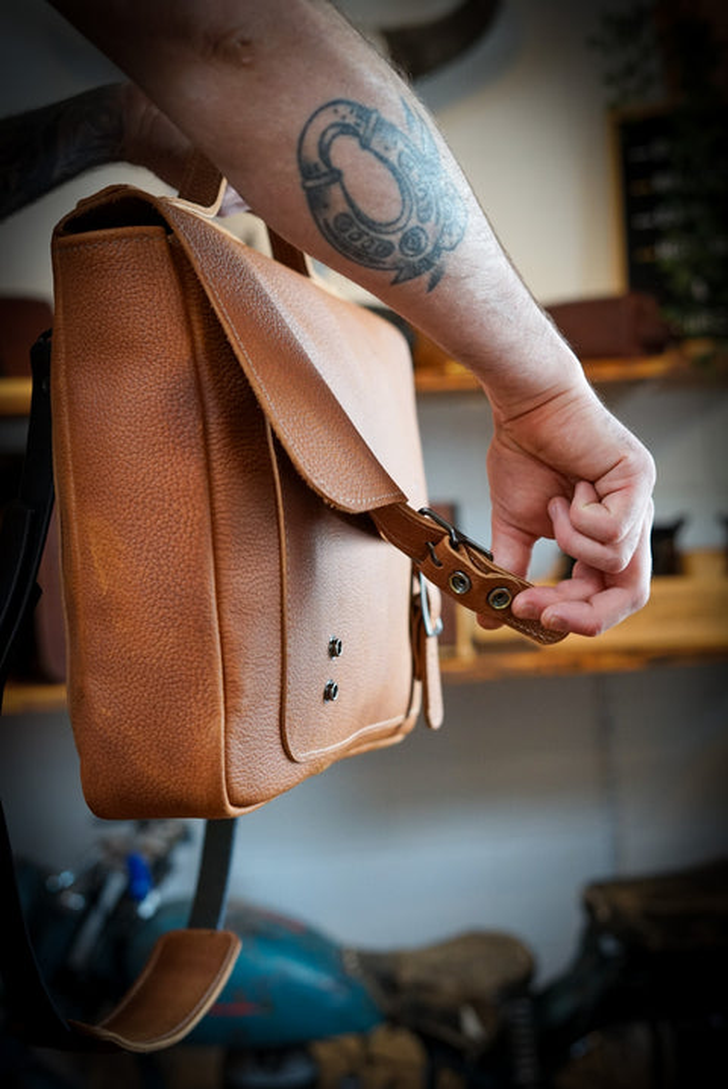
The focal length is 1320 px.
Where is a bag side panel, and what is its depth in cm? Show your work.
Position in the image: (134, 533)
Opposite edges: (111, 232), (156, 815)
Size in the image = sqrt((156 - 111)^2 + (815 - 232)^2) = 585 px
Real size: about 27.1 cm
Depth = focal length * real size / size in the image = 1320 * 27.1 / 585 = 61.1 cm
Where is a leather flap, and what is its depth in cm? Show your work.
Position in the image: (316, 370)
Opposite edges: (173, 200), (419, 504)
Size in the image = sqrt((419 - 173)^2 + (504 - 200)^2) = 391 px
Real size: about 19.2 cm
Depth = focal length * real size / size in the image = 1320 * 19.2 / 391 = 64.8 cm
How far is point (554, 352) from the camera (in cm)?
64.8
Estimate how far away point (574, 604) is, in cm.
65.2
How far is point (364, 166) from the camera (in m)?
0.560
